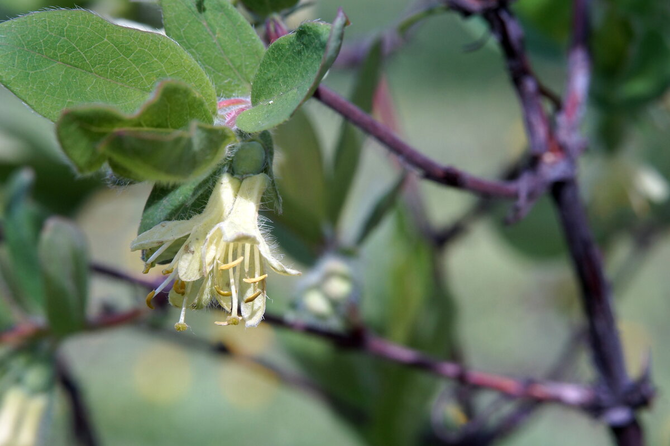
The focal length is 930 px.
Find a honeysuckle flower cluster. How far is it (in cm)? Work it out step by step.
Location: (218, 254)
Endpoints: (183, 330), (247, 176)
Span in pixels = sqrt((247 - 183)^2 + (330 - 176)^2) = 167 px
True span ≈ 1.9 cm
Depth = focal length * true span / span in pixels = 930 * 1.9 / 167 = 10.6 cm
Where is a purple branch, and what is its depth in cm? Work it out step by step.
Location: (411, 152)
Endpoints: (314, 94), (515, 196)
Span in pixels = sqrt((515 - 314)^2 + (196 - 94)^2) = 225 px
True span ≈ 2.8 cm
Depth = focal length * true span / span in pixels = 930 * 2.8 / 225 = 11.6 cm
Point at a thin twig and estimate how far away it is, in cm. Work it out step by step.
Location: (448, 368)
Endpoints: (265, 317), (592, 403)
Span in pixels = sqrt((592 - 265)^2 + (403 - 317)^2) = 338 px
True span ≈ 5.4 cm
Depth = focal length * true span / span in pixels = 930 * 5.4 / 338 = 14.9 cm
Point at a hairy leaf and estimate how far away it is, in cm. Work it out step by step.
Location: (110, 120)
Endpoints: (60, 143), (201, 97)
Span in pixels = sqrt((201 - 60)^2 + (143 - 97)^2) = 148 px
True span ≈ 1.5 cm
Depth = focal length * true span / span in pixels = 930 * 1.5 / 148 = 9.4 cm
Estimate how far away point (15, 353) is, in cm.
15.7
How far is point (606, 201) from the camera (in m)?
0.188
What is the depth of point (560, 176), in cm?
13.3
